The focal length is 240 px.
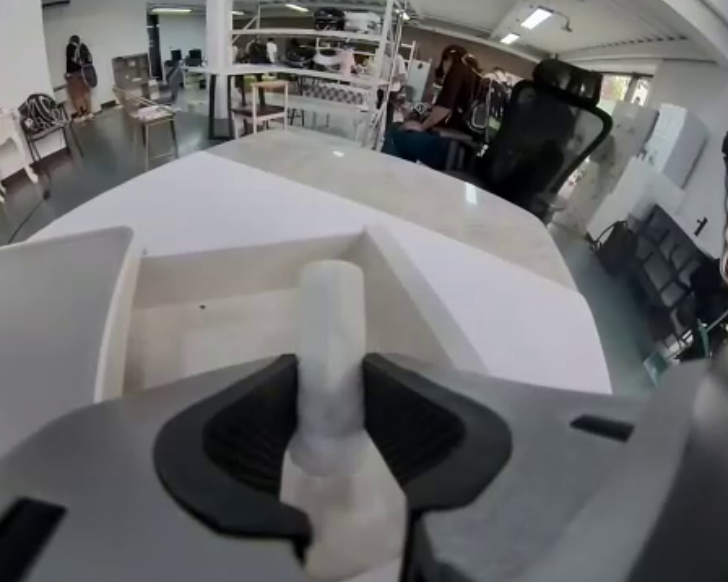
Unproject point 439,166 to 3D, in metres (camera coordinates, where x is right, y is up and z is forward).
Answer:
(0.427, 0.653, 1.198)

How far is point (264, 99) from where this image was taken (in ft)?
5.67

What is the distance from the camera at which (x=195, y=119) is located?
228.5 cm

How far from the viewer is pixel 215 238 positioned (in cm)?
23.4

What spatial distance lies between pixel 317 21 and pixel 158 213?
273.5 cm

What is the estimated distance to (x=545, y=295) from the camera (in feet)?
0.94

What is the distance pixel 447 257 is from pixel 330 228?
146mm

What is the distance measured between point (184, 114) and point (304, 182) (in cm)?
398.5

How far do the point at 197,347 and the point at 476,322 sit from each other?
0.812ft

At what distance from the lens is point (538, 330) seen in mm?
249

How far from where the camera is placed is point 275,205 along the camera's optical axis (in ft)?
0.96

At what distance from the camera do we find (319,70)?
6.252 ft

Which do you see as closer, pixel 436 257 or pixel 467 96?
pixel 436 257

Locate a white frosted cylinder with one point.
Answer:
(333,337)

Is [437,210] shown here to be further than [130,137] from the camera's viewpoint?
No

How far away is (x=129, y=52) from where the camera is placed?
1.94 metres

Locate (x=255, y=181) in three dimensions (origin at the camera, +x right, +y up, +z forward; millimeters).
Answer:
(-161, 162, 317)

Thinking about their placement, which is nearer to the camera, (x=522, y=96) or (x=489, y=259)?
(x=489, y=259)
